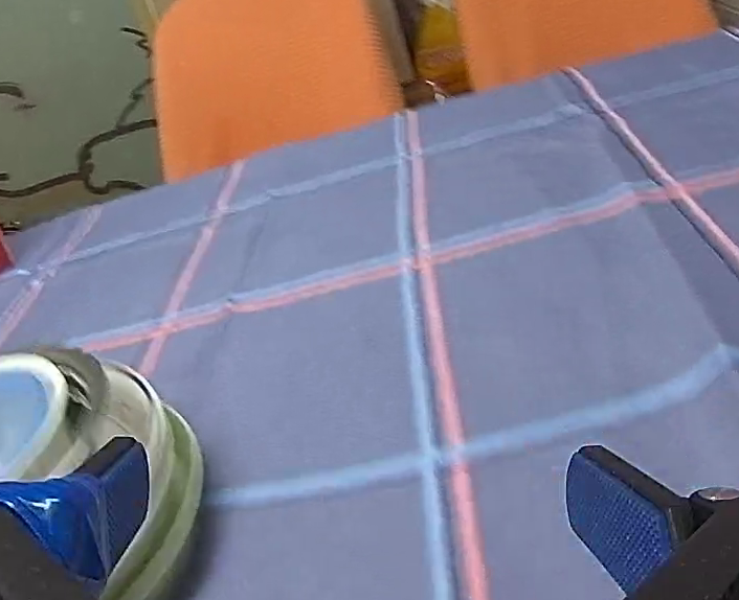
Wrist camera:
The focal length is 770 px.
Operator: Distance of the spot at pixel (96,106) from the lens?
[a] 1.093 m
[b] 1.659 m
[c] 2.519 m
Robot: b
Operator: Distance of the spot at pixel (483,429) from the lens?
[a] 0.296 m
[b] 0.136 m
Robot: a
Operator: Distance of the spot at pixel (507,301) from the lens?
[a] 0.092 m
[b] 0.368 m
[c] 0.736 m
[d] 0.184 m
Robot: b
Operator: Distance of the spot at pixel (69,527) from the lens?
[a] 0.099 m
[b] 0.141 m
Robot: a
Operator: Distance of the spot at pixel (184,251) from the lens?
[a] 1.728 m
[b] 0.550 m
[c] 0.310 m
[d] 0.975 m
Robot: b
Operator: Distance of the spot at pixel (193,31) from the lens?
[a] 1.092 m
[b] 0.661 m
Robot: a
